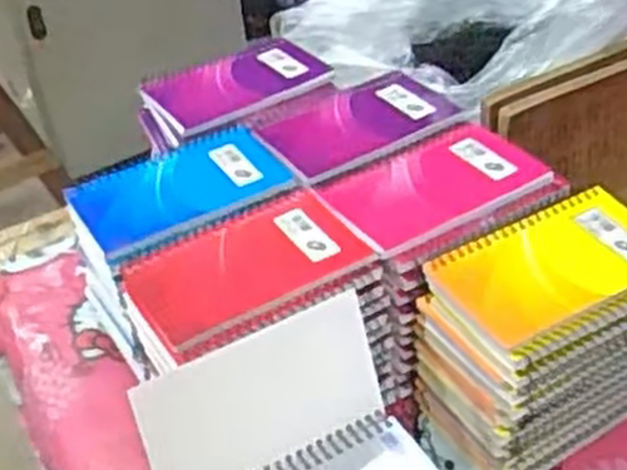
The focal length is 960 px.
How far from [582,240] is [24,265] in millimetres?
449

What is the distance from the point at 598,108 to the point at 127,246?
0.350 metres

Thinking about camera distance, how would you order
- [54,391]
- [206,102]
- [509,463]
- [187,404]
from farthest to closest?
[206,102] > [54,391] > [509,463] > [187,404]

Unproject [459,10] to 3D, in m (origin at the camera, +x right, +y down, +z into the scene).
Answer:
(0.121, -0.185, 0.784)

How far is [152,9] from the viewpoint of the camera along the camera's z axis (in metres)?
2.004

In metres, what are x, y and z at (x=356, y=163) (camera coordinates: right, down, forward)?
(0.029, -0.048, 0.647)

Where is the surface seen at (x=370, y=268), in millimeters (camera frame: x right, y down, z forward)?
(34, 20, 563)

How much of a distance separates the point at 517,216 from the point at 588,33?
0.630 ft

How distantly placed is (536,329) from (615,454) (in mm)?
123

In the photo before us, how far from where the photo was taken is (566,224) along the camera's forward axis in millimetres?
564

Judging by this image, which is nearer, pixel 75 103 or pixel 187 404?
pixel 187 404

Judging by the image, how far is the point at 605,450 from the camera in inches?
22.57

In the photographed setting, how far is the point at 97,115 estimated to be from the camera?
6.662 ft

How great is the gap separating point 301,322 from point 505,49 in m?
0.300

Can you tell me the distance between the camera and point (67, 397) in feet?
2.154

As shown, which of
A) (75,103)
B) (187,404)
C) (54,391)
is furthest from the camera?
(75,103)

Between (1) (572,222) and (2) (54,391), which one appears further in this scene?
(2) (54,391)

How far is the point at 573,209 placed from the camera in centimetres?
57.3

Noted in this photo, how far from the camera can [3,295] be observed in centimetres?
74.9

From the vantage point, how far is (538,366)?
50.2cm

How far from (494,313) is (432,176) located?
0.461 ft

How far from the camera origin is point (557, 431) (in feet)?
1.803

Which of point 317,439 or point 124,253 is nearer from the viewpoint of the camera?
point 317,439
